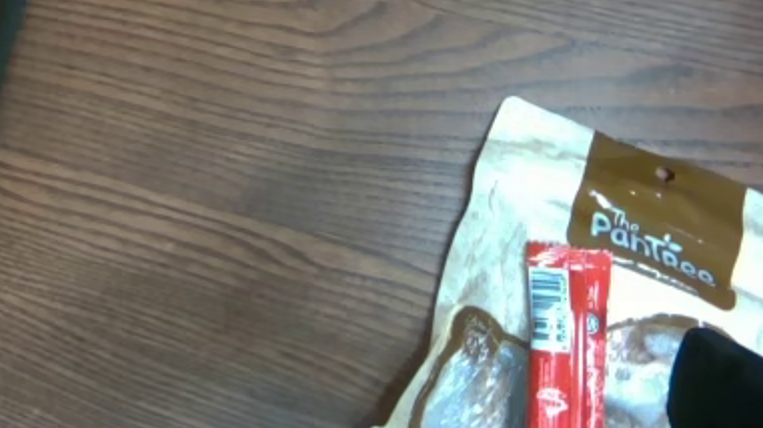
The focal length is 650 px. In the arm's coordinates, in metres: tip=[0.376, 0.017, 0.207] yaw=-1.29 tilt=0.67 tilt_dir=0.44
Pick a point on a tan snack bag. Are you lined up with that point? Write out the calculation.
Tan snack bag: at (725, 261)
Spot straight below the gripper: (370, 303)
Offset right in the image ≈ 0.149 m
Offset up in the image ≈ 0.020 m
Image right, in the arm's axes = (cos(yaw), sin(yaw)) = (cos(-1.29), sin(-1.29)) = (0.277, -0.961)
Image up, in the arm's axes = (-sin(yaw), cos(yaw)) = (0.961, 0.277)
Move = offset right * image right + offset up * image up = 0.149 * (0.277, -0.961) + 0.020 * (0.961, 0.277) = (0.060, -0.138) m
Goal = tip + move = (0.376, 0.017) + (0.060, -0.138) = (0.436, -0.121) m
Distance to move = sqrt(0.060^2 + (-0.138)^2) = 0.150 m
Lined up (within 0.02 m)? 0.150 >= 0.02, so no
